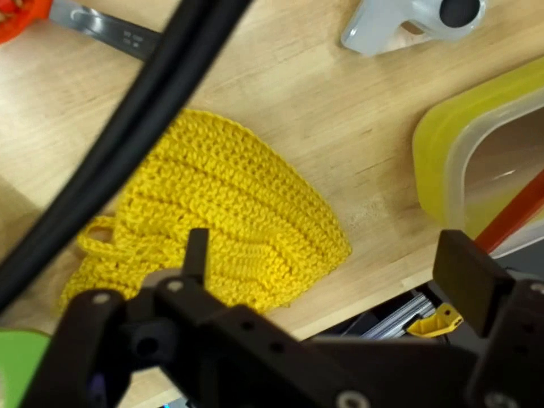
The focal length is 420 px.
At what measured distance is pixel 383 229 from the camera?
0.368 m

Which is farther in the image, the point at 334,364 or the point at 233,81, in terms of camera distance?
the point at 233,81

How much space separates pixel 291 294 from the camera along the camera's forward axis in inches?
12.70

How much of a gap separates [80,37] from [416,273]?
1.123 ft

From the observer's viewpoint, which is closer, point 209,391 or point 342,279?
point 209,391

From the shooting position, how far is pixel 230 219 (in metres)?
0.269

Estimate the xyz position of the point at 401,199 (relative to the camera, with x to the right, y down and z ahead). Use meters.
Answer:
(0.109, -0.004, 0.358)

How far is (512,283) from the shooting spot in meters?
0.128

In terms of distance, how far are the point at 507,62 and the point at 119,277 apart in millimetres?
330

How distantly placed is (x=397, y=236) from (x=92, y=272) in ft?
0.835

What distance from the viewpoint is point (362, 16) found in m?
0.267

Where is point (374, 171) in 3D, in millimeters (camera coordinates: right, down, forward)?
(81, -26, 337)

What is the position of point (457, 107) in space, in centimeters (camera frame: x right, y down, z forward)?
(13.2, -6.9, 30.6)

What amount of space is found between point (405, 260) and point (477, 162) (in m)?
0.106

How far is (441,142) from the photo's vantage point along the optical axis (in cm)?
29.0

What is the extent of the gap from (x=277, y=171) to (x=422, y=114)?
0.427ft

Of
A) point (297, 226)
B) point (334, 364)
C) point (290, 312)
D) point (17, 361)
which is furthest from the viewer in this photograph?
point (290, 312)

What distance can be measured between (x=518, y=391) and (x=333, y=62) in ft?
0.814

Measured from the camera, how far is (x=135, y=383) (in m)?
0.363

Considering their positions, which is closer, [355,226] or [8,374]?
[8,374]

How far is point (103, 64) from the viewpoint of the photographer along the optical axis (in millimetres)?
241

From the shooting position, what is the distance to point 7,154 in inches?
9.63

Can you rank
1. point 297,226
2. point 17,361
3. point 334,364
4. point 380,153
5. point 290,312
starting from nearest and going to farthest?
point 334,364 < point 17,361 < point 297,226 < point 380,153 < point 290,312
